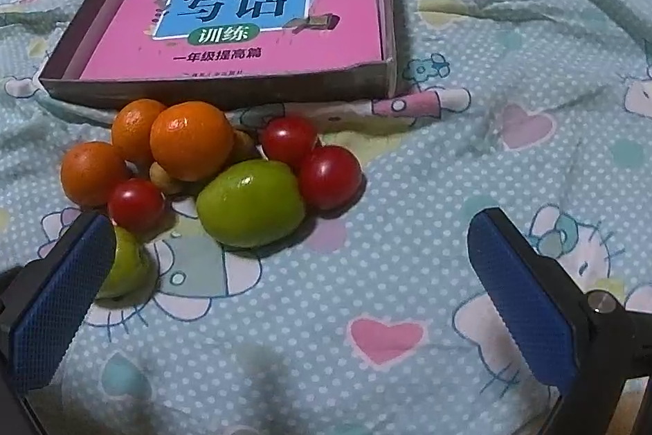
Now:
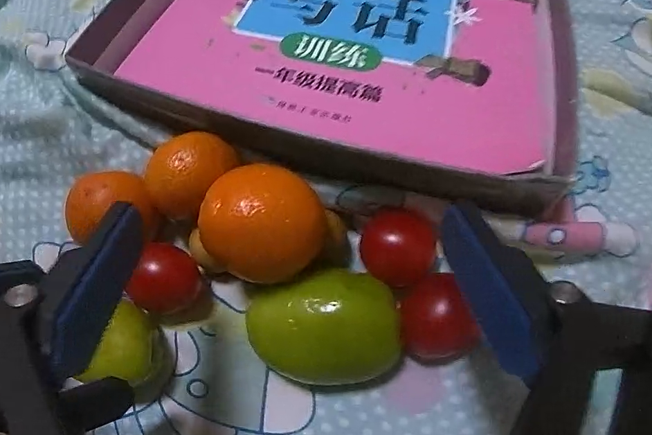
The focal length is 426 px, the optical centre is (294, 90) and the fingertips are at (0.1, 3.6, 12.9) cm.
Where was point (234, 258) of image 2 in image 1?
[176, 162]
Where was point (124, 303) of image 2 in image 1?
[116, 227]
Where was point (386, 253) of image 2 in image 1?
[280, 144]
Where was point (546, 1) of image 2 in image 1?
out of view
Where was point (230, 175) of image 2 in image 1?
[164, 112]
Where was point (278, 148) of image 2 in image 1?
[194, 95]
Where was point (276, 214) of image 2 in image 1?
[195, 121]
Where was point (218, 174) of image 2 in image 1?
[157, 116]
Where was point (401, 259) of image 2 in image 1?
[291, 144]
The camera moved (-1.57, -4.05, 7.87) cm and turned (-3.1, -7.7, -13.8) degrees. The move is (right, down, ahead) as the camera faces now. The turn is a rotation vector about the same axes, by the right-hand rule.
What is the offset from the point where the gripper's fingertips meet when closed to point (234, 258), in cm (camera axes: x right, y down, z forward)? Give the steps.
Same point in image 1: (176, 162)
Lens distortion: small
Corrected for the turn = (176, 162) rotated by (3.1, 7.7, 13.8) degrees = (225, 115)
Disparity in y = 115 - 258 = -143 px
Pixels from centre = 115 - 90 = 25 px
Depth = (focal length × move down - pixels from centre × move ahead) / disparity = (426 × (-4.05) - 25 × 7.87) / (-143) = (-1725.3 - 196.75) / (-143) = -1922.05 / (-143) = 13.4 cm
Right of the camera ≈ -2.0 cm
Down from the camera ≈ 5.7 cm
Offset = (right, down, depth) - fingertips = (-2.0, 5.7, 13.4) - (0.1, 3.6, 12.9) = (-2.1, 2.1, 0.5) cm
Would the fingertips close on that exact spot? no
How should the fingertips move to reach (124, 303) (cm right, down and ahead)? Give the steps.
Same point in image 1: (116, 227)
Lens distortion: too large to triangulate
Depth ≈ 13.1 cm
Right of the camera ≈ -6.1 cm
Down from the camera ≈ 7.7 cm
Offset = (right, down, depth) - fingertips = (-6.1, 7.7, 13.1) - (0.1, 3.6, 12.9) = (-6.2, 4.1, 0.2) cm
Would the fingertips close on that exact spot? no
